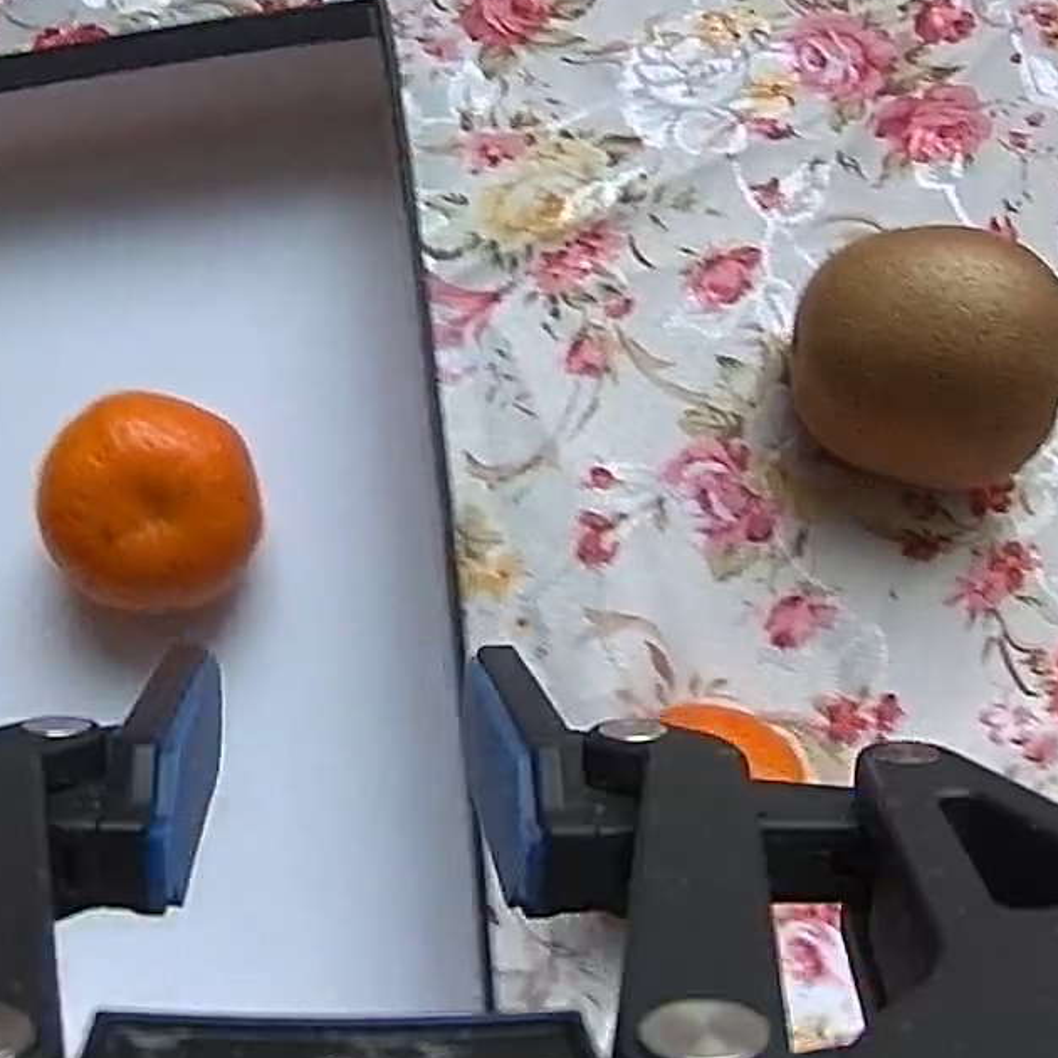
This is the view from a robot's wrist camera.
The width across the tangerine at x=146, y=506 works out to 42 mm.
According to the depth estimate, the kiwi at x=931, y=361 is 211 mm from the camera.
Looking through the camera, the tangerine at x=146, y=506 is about 225 mm away.
